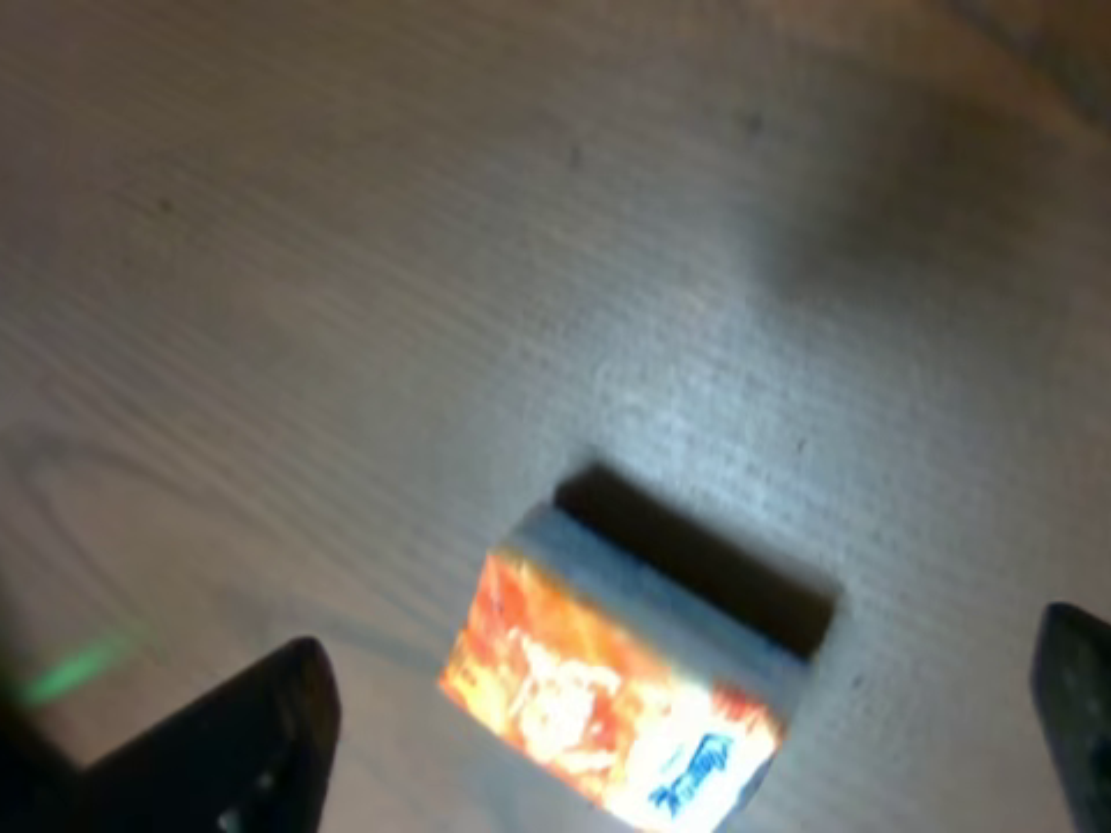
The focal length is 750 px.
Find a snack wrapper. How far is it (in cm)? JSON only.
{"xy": [607, 672], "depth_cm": 15.5}
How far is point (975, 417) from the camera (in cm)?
14.2
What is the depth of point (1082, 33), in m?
0.118
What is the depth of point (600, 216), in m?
0.157
